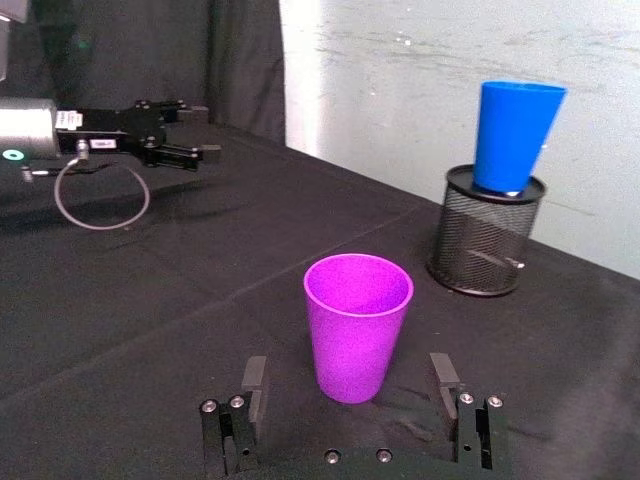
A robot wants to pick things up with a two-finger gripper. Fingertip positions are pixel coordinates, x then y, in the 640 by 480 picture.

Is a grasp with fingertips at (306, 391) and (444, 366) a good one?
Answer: No

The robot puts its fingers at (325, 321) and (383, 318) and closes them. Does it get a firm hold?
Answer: No

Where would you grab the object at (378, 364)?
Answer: [[286, 309], [423, 325]]

